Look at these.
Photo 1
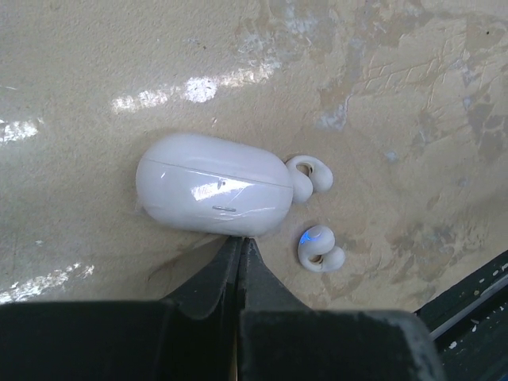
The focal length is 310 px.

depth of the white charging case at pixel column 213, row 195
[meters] 0.120
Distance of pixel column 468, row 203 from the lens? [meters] 0.218
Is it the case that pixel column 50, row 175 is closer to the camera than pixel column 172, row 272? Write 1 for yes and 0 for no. 1
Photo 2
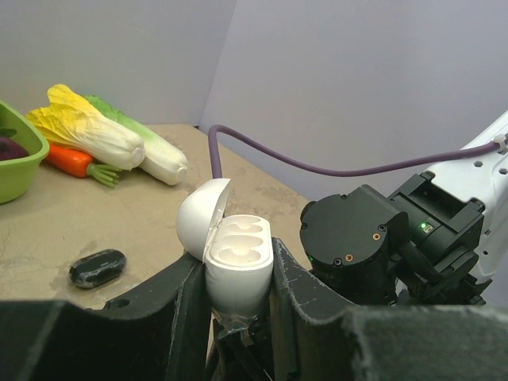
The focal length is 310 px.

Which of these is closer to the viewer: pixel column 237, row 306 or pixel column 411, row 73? pixel column 237, row 306
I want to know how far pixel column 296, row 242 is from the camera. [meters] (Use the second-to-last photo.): 0.165
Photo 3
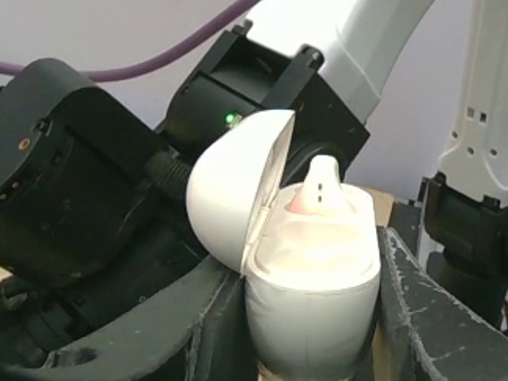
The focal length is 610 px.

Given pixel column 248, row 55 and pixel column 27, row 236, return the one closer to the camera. pixel column 27, row 236
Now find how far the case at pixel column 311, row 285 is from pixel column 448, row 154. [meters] 0.379
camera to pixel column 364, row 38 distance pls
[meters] 0.265
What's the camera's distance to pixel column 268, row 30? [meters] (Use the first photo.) 0.147
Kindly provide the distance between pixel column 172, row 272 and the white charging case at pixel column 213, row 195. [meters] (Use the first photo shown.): 0.047
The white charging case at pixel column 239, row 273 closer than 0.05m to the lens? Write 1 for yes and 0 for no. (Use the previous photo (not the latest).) 0
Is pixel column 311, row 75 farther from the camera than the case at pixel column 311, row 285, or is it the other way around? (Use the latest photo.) pixel column 311, row 75
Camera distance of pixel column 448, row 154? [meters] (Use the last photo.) 0.452
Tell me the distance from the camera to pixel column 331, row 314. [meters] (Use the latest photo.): 0.104
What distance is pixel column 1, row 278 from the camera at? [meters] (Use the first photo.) 0.116
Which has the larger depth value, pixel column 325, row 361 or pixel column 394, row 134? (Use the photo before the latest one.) pixel column 394, row 134
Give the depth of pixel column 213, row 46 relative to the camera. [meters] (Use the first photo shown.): 0.138
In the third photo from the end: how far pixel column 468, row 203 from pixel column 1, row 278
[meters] 0.269
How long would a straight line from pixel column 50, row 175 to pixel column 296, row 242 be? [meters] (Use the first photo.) 0.116
